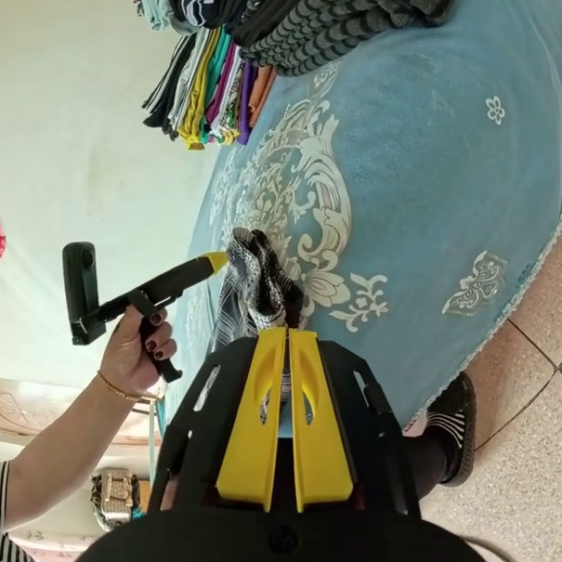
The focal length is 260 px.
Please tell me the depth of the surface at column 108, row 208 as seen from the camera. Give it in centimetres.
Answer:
About 127.3 centimetres from the camera.
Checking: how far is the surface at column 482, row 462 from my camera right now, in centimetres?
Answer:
It's 57.3 centimetres away.
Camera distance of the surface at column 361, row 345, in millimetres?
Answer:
It's roughly 335 millimetres from the lens.
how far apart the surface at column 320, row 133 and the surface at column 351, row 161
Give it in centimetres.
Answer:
Roughly 9.6 centimetres in a straight line.
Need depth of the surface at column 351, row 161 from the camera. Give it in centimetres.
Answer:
Roughly 28.0 centimetres.
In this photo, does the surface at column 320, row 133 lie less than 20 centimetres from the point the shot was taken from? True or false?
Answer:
false
